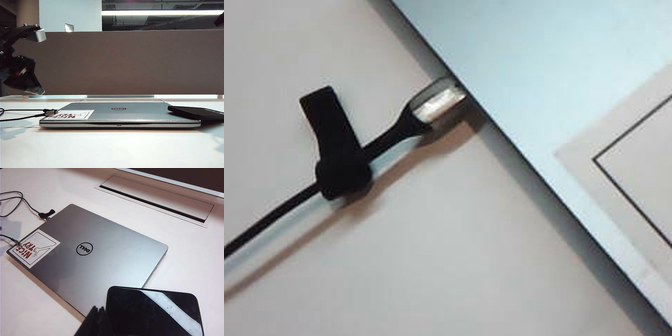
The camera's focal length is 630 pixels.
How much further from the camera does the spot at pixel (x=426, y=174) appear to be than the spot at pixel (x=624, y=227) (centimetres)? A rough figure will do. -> about 5 cm
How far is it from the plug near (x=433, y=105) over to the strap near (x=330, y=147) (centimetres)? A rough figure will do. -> about 4 cm
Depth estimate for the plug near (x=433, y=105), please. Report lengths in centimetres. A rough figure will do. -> about 21 cm
